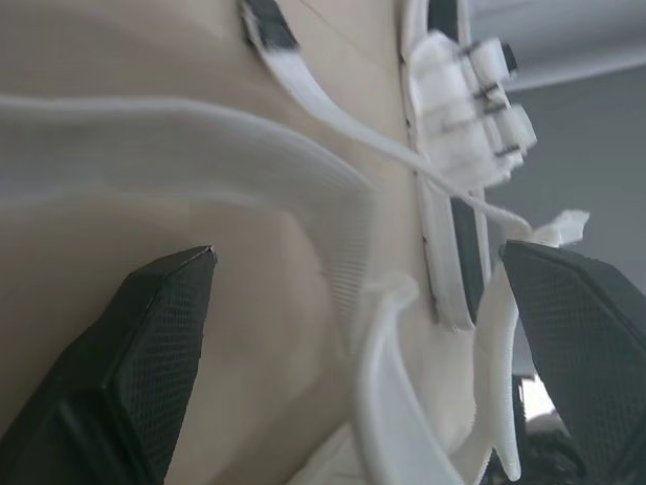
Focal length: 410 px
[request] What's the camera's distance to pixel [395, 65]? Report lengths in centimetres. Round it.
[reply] Maybe 27 centimetres.
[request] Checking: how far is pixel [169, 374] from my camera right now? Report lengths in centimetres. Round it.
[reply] It's 7 centimetres away.
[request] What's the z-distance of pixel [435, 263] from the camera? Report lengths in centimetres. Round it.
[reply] Roughly 30 centimetres from the viewpoint.
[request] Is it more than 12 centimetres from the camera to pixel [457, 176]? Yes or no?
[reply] yes
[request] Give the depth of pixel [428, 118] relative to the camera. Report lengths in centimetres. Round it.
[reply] Approximately 27 centimetres.
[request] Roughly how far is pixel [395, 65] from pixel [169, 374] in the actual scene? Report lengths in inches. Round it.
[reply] About 10 inches apart.
